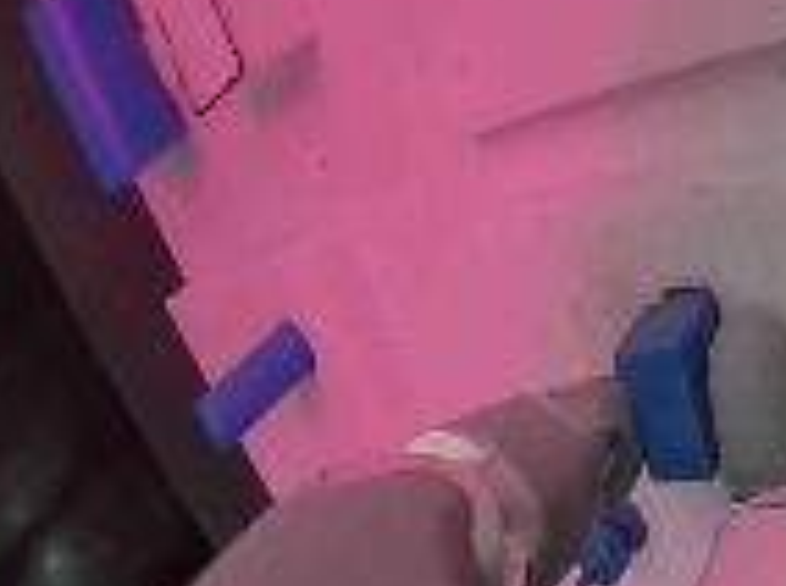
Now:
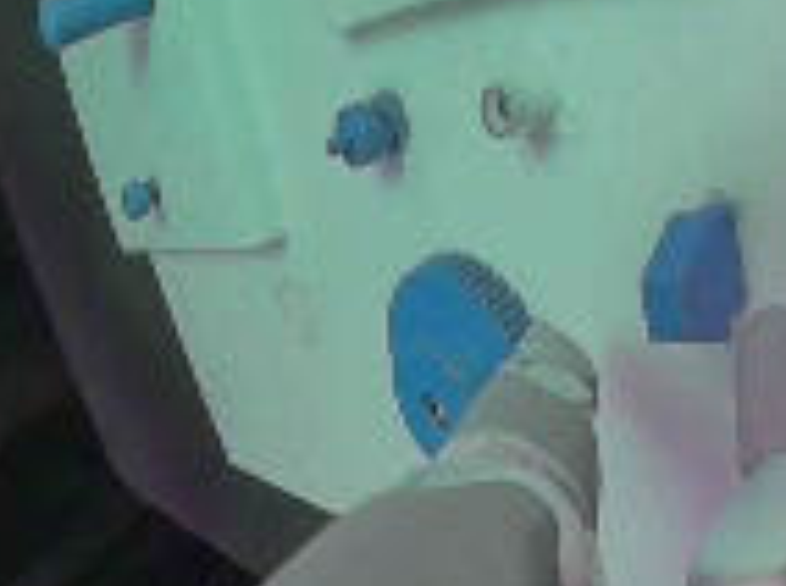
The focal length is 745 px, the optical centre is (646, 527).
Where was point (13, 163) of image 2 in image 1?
[136, 383]
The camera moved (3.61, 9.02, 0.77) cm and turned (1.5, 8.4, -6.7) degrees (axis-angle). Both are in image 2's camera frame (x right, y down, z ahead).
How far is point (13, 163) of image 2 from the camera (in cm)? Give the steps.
Match in image 1: (136, 383)
Lens distortion: too large to triangulate
Estimated depth ≈ 38.7 cm
